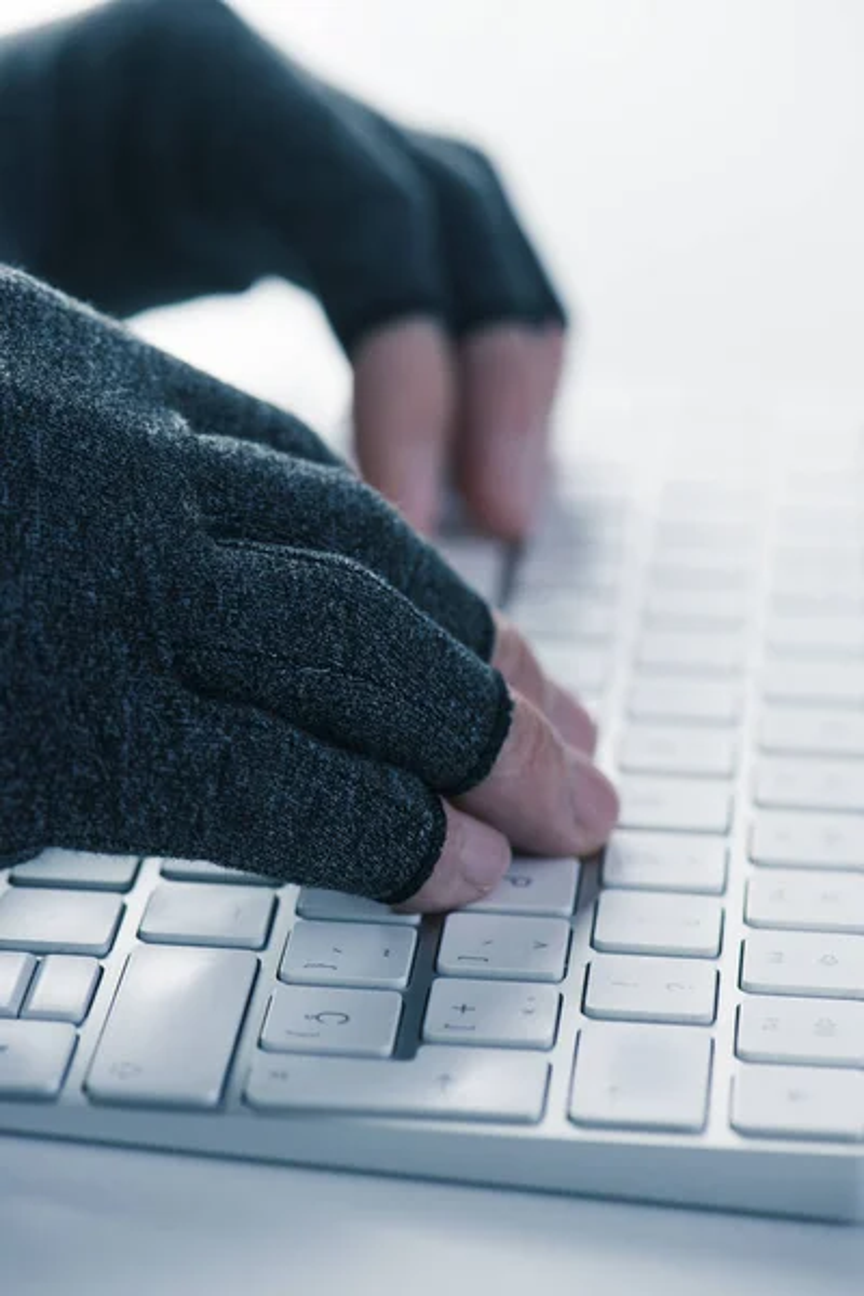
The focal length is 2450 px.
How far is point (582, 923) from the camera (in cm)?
31.1
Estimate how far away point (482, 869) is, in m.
0.315
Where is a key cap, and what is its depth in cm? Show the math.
Location: (407, 1085)
Edges: (247, 1085), (545, 1087)
Size in pixels = sqrt((545 - 247)^2 + (1087 - 1085)^2) = 298 px
Actual size: about 3.5 cm
Distance from the camera = focal length * actual size / size in pixels = 2450 * 3.5 / 298 = 28.8 cm
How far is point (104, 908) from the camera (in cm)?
31.5
